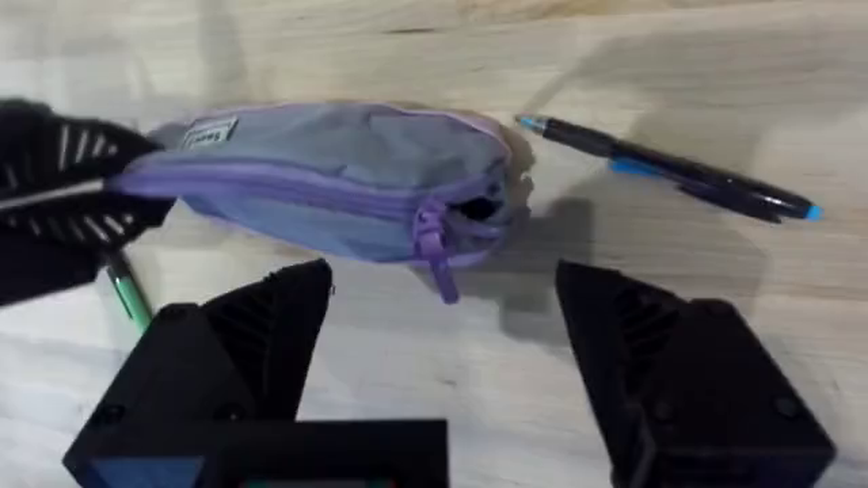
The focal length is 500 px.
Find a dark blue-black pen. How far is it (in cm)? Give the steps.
Location: (665, 168)
Edge pixels: (517, 122), (818, 218)
Size in the image = sqrt((818 - 517)^2 + (218 - 122)^2) = 316 px
Real size ≈ 14.9 cm
Depth = focal length * real size / size in the image = 500 * 14.9 / 316 = 23.6 cm
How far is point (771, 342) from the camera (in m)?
0.252
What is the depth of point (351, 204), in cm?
21.0
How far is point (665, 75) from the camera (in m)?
0.244
